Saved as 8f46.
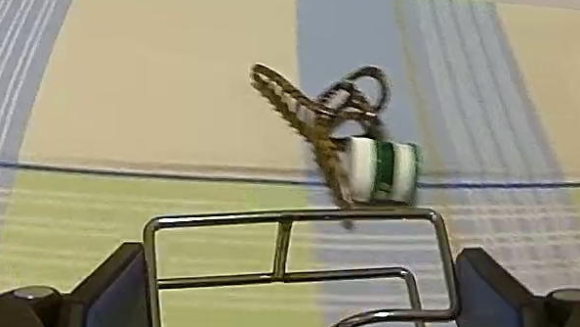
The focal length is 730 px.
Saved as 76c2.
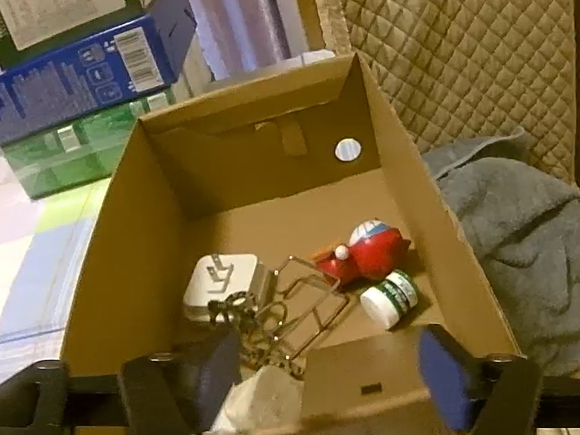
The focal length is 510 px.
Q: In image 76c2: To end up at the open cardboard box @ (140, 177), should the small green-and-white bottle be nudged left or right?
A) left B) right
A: A
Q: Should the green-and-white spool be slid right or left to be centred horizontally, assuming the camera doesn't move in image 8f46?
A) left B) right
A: A
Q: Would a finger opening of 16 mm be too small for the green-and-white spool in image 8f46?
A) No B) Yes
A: B
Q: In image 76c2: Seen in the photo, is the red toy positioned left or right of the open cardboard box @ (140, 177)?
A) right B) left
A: A
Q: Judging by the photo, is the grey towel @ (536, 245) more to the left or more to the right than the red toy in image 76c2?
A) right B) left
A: A
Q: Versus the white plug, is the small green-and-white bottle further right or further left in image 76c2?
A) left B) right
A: B
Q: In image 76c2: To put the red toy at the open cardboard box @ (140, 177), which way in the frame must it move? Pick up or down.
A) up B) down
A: A
